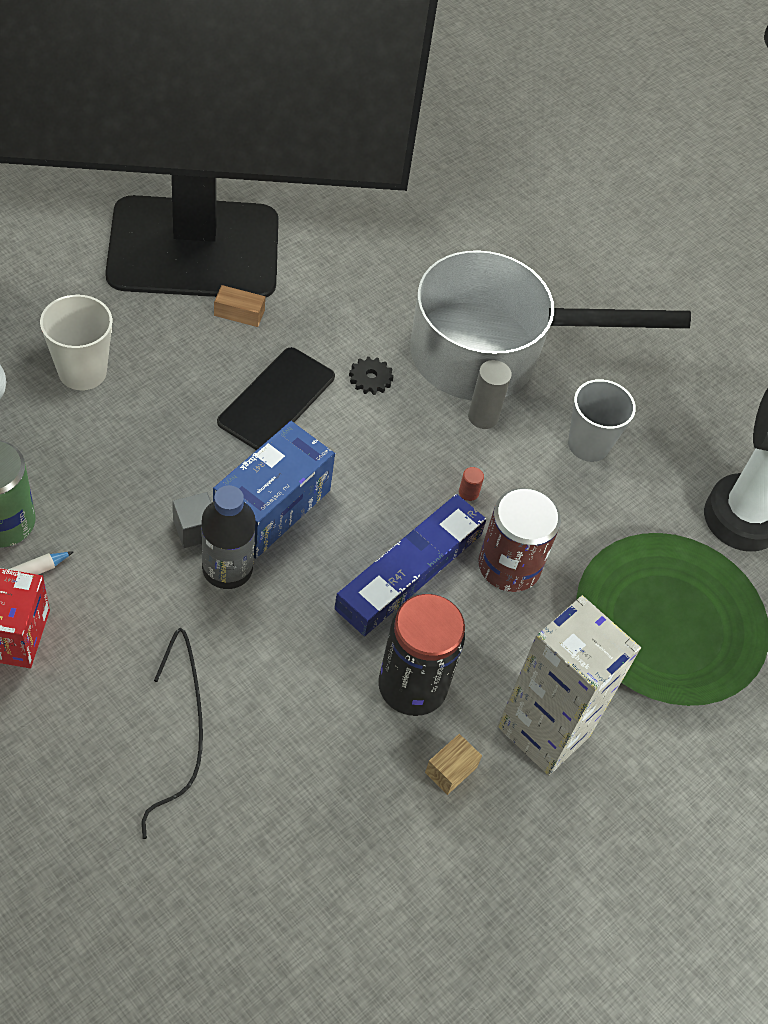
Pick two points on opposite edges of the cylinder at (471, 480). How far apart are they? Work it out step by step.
Physical size ≈ 4.0 cm
Edges: (467, 499), (475, 467)
Size in pixels = sqrt((475 - 467)^2 + (499 - 467)^2) = 33 px
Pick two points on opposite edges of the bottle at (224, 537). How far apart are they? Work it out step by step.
Physical size ≈ 5.5 cm
Edges: (202, 537), (254, 537)
Size in pixels = 254 - 202 = 52 px
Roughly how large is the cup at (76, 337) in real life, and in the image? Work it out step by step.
Physical size ≈ 11.2 cm
Edges: (76, 295), (76, 389)
Size in pixels = 389 - 295 = 94 px
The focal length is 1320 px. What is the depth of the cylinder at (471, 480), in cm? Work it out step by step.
Depth = focal length * physical size / size in pixels = 1320 * 4.0 / 33 = 160.0 cm
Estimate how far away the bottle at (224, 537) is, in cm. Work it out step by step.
Depth = focal length * physical size / size in pixels = 1320 * 5.5 / 52 = 139.6 cm
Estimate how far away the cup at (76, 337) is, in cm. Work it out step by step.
Depth = focal length * physical size / size in pixels = 1320 * 11.2 / 94 = 157.3 cm
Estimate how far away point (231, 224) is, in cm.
177.4
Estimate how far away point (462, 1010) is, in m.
1.249
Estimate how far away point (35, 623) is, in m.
1.378
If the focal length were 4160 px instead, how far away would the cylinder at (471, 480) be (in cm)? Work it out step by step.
Depth = focal length * physical size / size in pixels = 4160 * 4.0 / 33 = 504.2 cm
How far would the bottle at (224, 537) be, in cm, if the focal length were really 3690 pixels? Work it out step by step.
Depth = focal length * physical size / size in pixels = 3690 * 5.5 / 52 = 390.3 cm
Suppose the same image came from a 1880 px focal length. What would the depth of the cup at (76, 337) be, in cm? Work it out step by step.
Depth = focal length * physical size / size in pixels = 1880 * 11.2 / 94 = 224.0 cm
